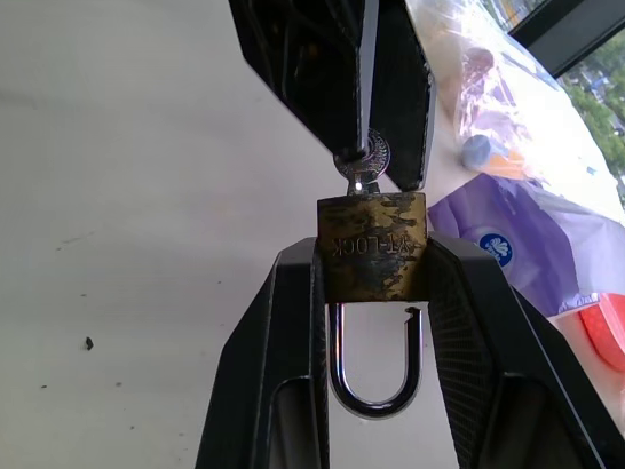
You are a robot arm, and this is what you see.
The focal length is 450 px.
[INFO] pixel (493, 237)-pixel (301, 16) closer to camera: pixel (301, 16)
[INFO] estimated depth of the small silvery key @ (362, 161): 10 cm
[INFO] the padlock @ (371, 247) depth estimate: 9 cm
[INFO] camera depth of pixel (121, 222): 21 cm
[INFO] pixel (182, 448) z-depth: 17 cm
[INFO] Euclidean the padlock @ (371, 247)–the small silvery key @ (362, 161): 2 cm
